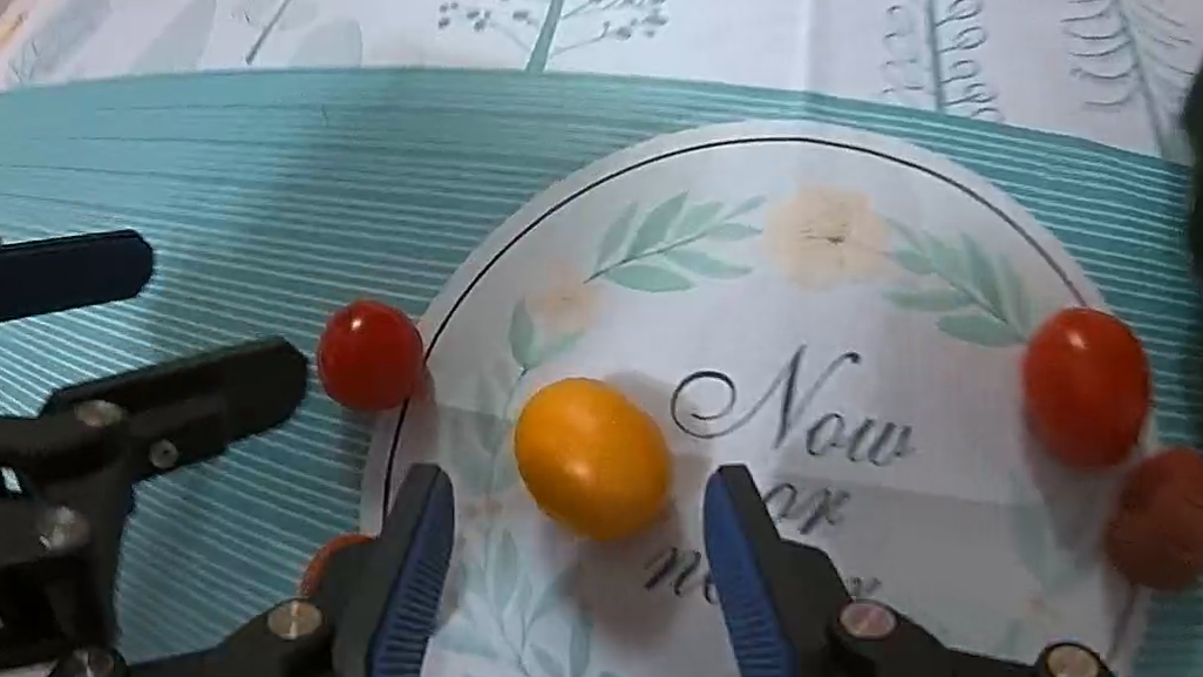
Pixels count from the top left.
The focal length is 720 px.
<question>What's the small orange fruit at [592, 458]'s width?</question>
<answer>about 3.8 centimetres</answer>
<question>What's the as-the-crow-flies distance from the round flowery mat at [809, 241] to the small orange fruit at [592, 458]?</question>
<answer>about 8.4 centimetres</answer>
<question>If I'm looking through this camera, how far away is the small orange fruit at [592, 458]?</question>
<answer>about 14.0 centimetres</answer>
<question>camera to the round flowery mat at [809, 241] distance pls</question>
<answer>about 18.0 centimetres</answer>
